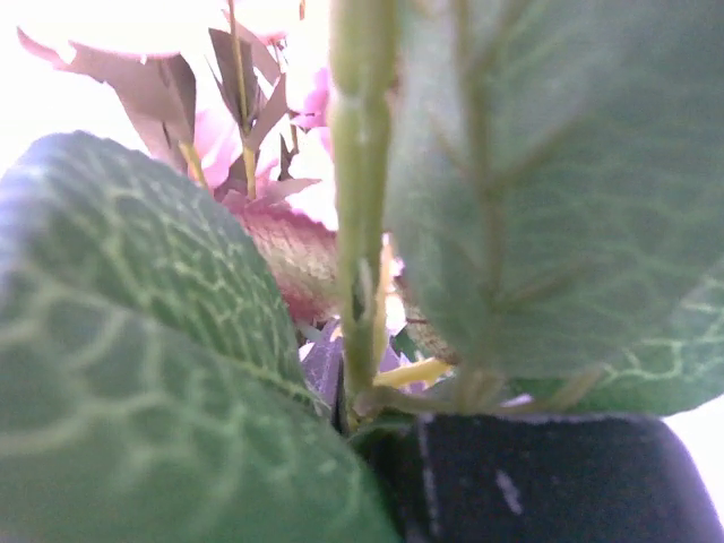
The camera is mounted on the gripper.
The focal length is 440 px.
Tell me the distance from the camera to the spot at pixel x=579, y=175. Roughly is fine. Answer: 52 mm
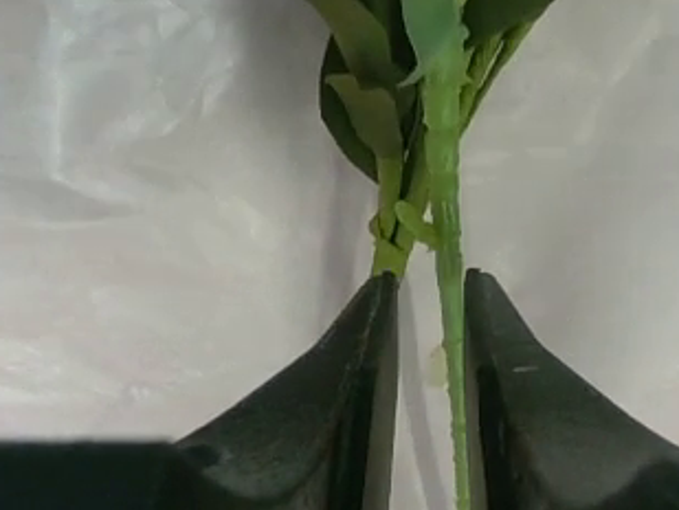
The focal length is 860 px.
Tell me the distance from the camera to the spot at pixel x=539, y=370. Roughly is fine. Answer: 99 mm
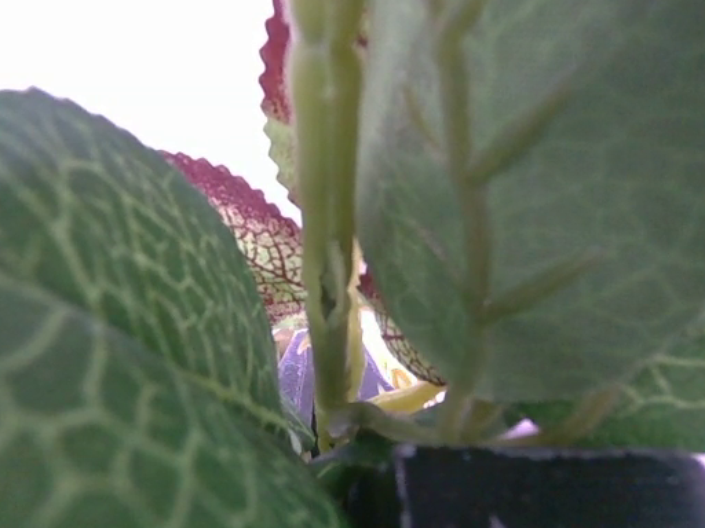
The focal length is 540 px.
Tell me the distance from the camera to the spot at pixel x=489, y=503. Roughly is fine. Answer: 32 mm
